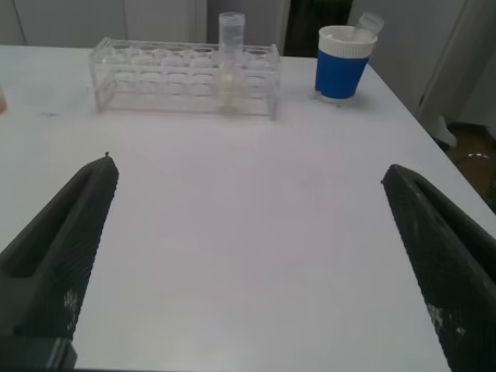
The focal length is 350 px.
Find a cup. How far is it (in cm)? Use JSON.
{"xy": [345, 45], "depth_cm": 45.3}
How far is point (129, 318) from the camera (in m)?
0.242
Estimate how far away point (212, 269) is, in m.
0.275
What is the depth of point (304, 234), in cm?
30.6
